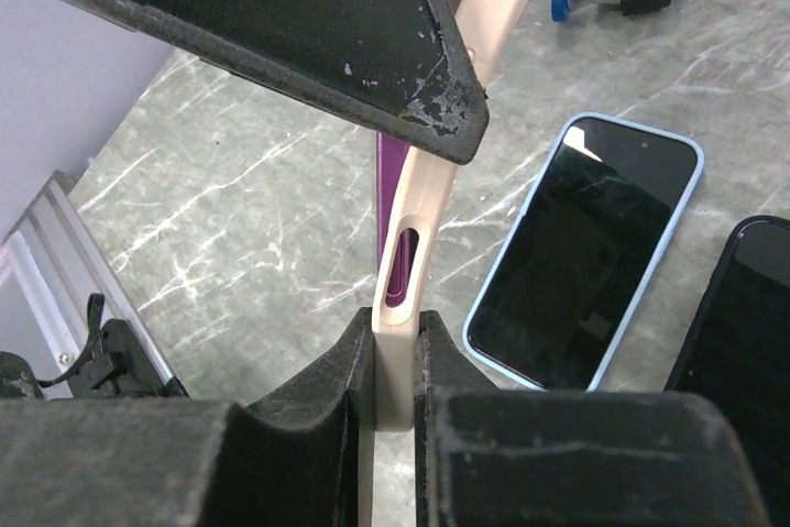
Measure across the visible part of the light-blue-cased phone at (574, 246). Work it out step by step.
Real span ≈ 7.5 cm
Edges: (517, 218), (647, 282)
Apparent span = sqrt((647 - 517)^2 + (282 - 218)^2) = 145 px
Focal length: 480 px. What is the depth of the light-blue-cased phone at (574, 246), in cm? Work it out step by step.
Distance from the camera = focal length * real span / apparent span = 480 * 7.5 / 145 = 24.8 cm
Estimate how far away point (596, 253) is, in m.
0.248
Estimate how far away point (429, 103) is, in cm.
9.4
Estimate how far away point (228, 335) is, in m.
0.347
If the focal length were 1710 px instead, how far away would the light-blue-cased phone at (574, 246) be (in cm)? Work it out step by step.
Distance from the camera = focal length * real span / apparent span = 1710 * 7.5 / 145 = 88.4 cm
